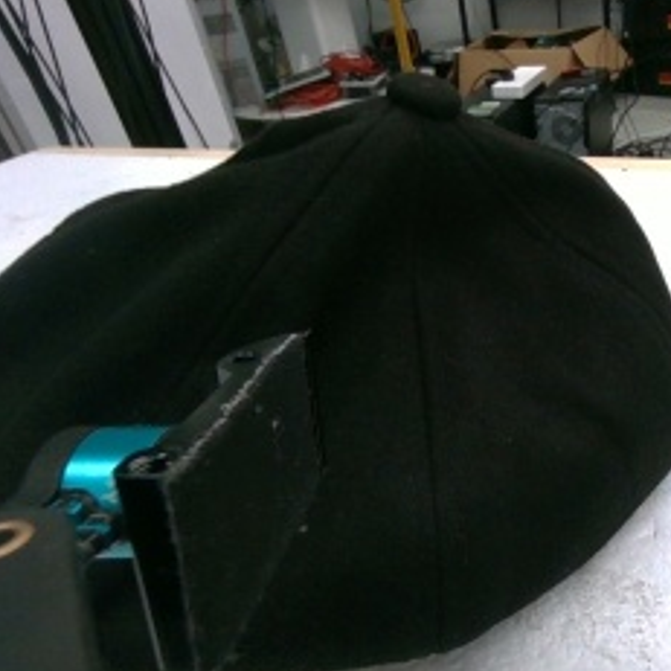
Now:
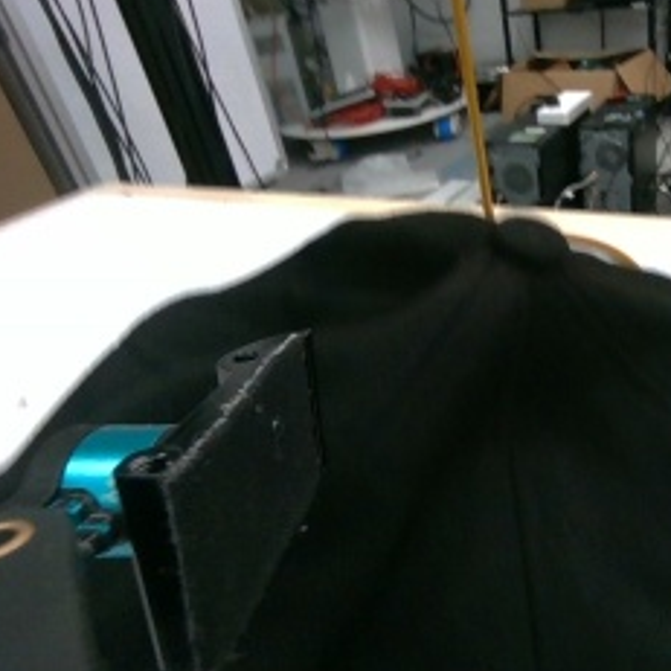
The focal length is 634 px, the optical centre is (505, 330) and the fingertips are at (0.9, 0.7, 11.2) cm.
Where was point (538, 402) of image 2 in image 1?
[437, 237]
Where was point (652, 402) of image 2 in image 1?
[541, 241]
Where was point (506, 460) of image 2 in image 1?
[407, 287]
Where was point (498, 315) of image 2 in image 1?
[393, 150]
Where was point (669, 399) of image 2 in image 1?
[558, 239]
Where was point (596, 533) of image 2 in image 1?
[489, 347]
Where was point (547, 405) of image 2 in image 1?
[445, 240]
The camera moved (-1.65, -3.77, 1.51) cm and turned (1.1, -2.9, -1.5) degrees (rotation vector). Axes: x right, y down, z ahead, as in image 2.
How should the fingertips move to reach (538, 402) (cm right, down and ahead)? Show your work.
Match in image 1: (437, 237)
Lens distortion: small
Without the rotation = (437, 237) rotated by (-1.1, 2.9, 1.5) degrees = (472, 248)
Shift in y = 248 - 402 = -154 px
Pixels from centre = 248 - 330 = -82 px
Depth = (focal length * move down - pixels from centre * move ahead) / shift = (634 * (-3.77) - (-82) * 1.51) / (-154) = (-2390.18 - (-123.82)) / (-154) = -2266.36 / (-154) = 14.7 cm
Right of the camera = (x - centre x) * depth / focal length = (538 - 505) * 14.7 / 634 = 0.8 cm
Down from the camera = (y - centre y) * depth / focal length = (402 - 330) * 14.7 / 634 = 1.7 cm
From the fingertips = (right, down, depth) - fingertips = (0.8, 1.7, 14.7) - (0.9, 0.7, 11.2) = (-0.1, 1.0, 3.5) cm
If I closed now, would that point be between the fingertips? no
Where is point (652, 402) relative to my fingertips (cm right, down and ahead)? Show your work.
Match in image 1: (541, 241)
Lens distortion: small
Without the rotation = (541, 241) rotated by (-1.1, 2.9, 1.5) degrees = (575, 254)
Shift in y = 254 - 402 = -148 px
Pixels from centre = 254 - 330 = -76 px
Depth = (focal length * move down - pixels from centre * move ahead) / shift = (634 * (-3.77) - (-76) * 1.51) / (-148) = (-2390.18 - (-114.76)) / (-148) = -2275.42 / (-148) = 15.4 cm
Right of the camera = (x - centre x) * depth / focal length = (652 - 505) * 15.4 / 634 = 3.6 cm
Down from the camera = (y - centre y) * depth / focal length = (402 - 330) * 15.4 / 634 = 1.7 cm
From the fingertips = (right, down, depth) - fingertips = (3.6, 1.7, 15.4) - (0.9, 0.7, 11.2) = (2.7, 1.0, 4.2) cm
If I closed now, would that point be between the fingertips? no
